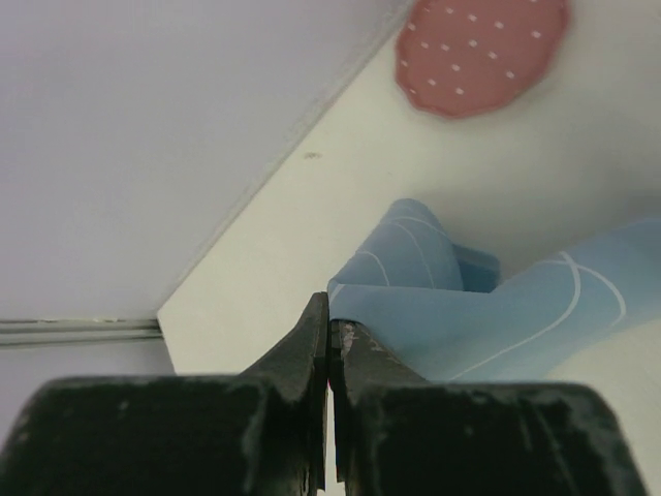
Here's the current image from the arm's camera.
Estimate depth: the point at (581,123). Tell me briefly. I'd estimate 0.392 m.
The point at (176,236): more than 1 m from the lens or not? no
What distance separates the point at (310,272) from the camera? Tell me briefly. Somewhere near 0.567 m.
